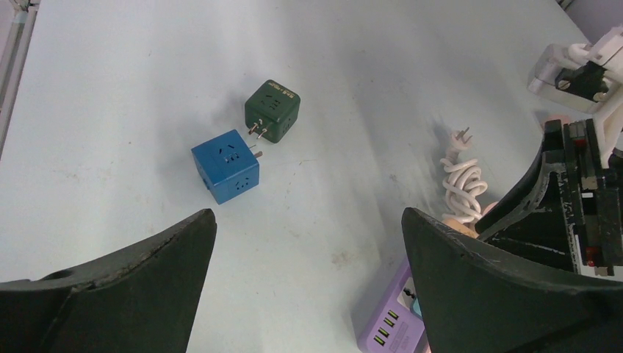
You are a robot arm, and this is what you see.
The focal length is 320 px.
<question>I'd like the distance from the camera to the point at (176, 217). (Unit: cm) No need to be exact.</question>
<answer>Roughly 38 centimeters from the viewpoint.</answer>
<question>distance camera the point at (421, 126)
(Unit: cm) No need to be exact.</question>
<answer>The camera is 52 centimeters from the point at (421, 126).</answer>
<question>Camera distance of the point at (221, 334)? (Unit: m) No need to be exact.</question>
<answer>0.34 meters, roughly.</answer>
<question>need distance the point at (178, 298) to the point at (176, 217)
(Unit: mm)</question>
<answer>303 millimeters</answer>
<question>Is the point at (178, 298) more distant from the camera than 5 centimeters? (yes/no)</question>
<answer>Yes</answer>
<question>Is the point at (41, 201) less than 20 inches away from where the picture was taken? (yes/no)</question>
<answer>Yes</answer>
